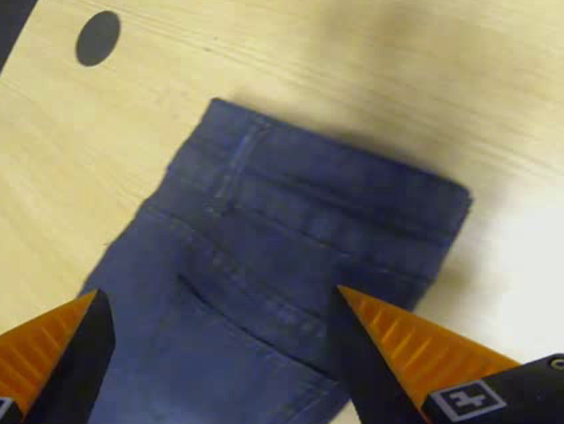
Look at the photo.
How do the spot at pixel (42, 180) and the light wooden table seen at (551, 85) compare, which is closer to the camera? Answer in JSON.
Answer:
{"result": "light wooden table seen at (551, 85)"}
